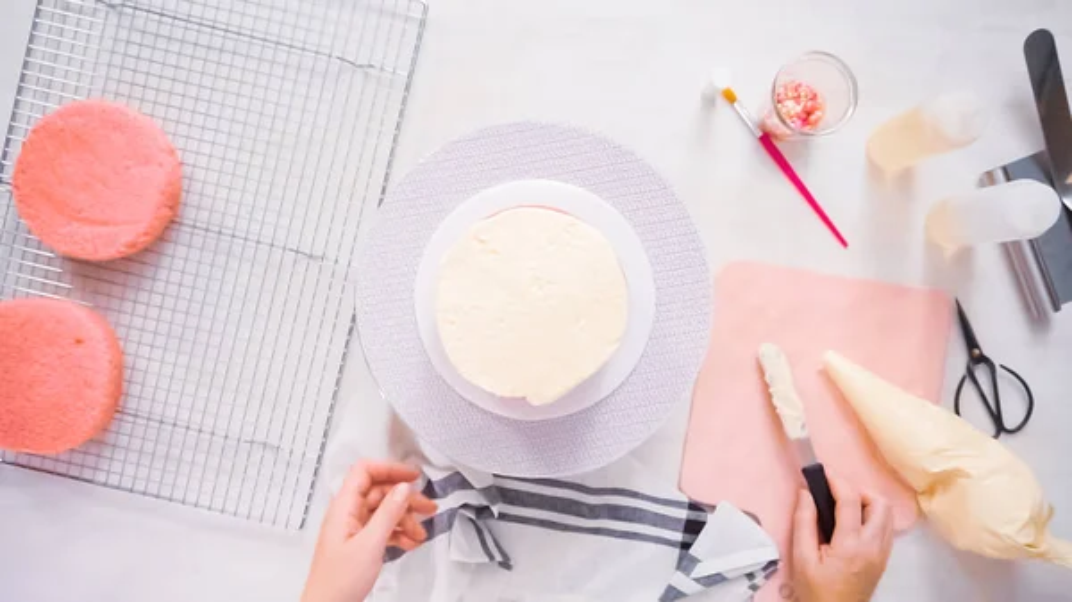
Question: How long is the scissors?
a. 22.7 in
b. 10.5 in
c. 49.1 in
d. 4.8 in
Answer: d. 4.8 in

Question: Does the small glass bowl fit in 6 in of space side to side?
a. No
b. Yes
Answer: b. Yes

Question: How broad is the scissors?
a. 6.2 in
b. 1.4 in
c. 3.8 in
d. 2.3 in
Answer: d. 2.3 in

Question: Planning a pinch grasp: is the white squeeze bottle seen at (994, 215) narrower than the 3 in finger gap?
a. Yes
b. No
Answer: a. Yes

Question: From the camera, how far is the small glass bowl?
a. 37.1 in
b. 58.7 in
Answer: a. 37.1 in

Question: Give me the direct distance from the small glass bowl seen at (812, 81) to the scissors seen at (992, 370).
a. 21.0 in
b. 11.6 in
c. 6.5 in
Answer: b. 11.6 in

